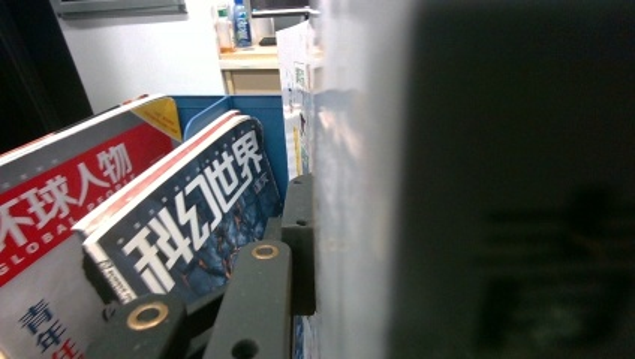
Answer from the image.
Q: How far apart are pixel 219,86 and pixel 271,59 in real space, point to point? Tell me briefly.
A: Roughly 28 centimetres.
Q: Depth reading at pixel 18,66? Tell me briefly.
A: 124 centimetres, roughly.
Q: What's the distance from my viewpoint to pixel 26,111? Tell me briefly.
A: 132 centimetres from the camera.
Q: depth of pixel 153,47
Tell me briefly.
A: 143 centimetres.
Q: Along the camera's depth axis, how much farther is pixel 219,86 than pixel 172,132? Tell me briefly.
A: 115 centimetres farther.
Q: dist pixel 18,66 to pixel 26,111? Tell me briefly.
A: Roughly 18 centimetres in a straight line.
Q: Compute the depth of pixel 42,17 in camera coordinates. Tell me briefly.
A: Estimated at 124 centimetres.
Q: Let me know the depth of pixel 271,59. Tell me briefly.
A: It's about 139 centimetres away.
